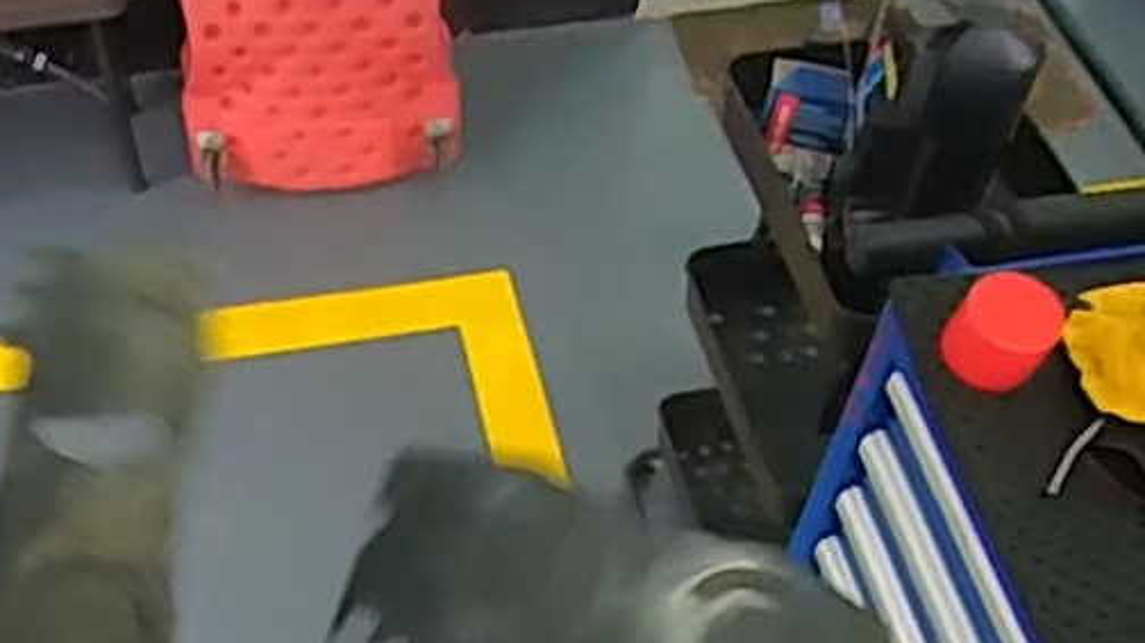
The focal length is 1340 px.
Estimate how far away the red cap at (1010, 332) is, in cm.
91.0
